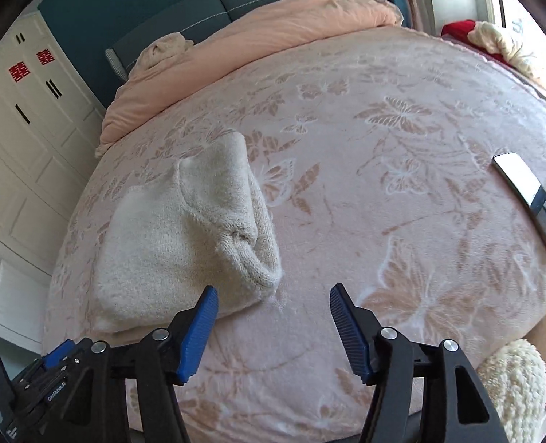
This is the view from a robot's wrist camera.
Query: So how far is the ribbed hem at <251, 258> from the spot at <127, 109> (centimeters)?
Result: Approximately 104 cm
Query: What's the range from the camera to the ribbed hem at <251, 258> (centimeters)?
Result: Approximately 17 cm
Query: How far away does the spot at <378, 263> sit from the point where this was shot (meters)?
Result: Approximately 0.20 m
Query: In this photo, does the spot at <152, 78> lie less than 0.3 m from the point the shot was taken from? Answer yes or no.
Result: No
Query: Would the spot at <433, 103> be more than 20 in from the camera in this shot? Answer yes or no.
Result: No
